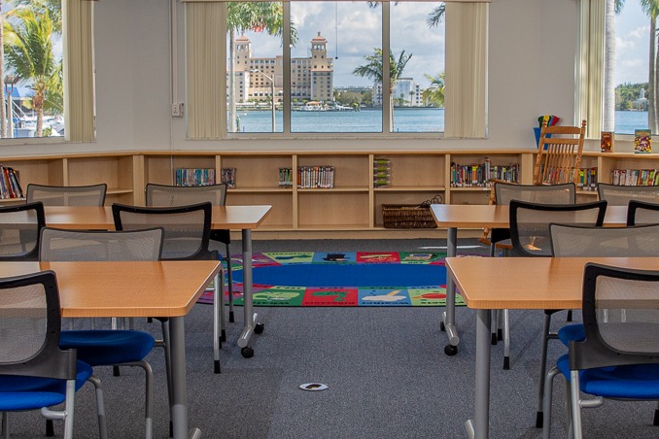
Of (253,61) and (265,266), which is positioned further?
(253,61)

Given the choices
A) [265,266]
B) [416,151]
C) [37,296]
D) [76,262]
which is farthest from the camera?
[416,151]

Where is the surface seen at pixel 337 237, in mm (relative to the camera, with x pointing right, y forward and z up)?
(106, 10424, -210)

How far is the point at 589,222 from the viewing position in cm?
501

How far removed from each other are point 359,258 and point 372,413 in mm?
4586

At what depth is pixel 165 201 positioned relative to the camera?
19.2ft

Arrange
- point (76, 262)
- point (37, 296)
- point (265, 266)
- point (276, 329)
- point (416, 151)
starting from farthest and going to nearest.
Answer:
1. point (416, 151)
2. point (265, 266)
3. point (276, 329)
4. point (76, 262)
5. point (37, 296)

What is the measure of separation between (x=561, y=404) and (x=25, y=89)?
762 centimetres

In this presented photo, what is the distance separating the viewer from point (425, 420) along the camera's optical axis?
437 centimetres

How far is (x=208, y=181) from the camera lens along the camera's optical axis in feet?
34.0

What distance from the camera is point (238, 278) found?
7897 mm

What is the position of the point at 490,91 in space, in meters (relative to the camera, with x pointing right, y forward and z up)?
(1.95, 10.49, 1.55)

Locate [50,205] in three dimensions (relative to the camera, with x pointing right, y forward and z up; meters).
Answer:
(-2.04, 6.46, 0.11)

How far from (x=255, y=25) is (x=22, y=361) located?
317 inches

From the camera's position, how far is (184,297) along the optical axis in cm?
341

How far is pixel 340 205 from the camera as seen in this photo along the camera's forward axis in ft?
34.7

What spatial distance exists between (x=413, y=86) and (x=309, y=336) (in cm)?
547

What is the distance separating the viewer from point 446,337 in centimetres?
587

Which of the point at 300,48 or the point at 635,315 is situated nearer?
the point at 635,315

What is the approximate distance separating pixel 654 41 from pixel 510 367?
6.15m

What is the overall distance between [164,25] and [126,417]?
6825mm

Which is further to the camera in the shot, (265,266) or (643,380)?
(265,266)

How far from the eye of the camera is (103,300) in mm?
3384
